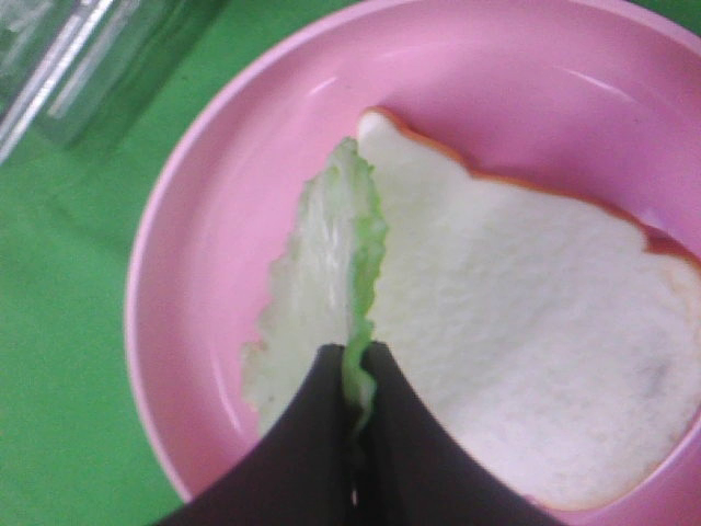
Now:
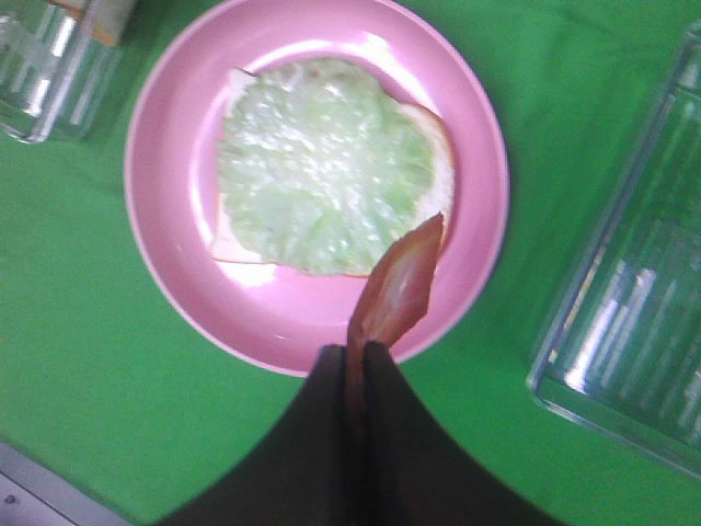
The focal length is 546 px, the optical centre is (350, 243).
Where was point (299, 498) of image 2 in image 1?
on the gripper
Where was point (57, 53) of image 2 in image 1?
out of view
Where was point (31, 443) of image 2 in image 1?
out of view
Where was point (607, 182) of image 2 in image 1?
out of view
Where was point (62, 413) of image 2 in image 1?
out of view
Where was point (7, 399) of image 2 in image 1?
out of view
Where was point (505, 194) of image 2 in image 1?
out of view
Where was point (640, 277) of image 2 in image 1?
out of view
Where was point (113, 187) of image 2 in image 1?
[100, 233]
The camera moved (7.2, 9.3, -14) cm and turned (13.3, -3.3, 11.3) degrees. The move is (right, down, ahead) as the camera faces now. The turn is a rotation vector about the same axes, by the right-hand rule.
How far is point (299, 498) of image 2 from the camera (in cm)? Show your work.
Same point in image 1: it moves with the camera, so can't triangulate
Estimated depth ≈ 6.5 cm
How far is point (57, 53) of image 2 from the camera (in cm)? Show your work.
Same point in image 1: out of view, so can't triangulate
Estimated depth ≈ 34.0 cm
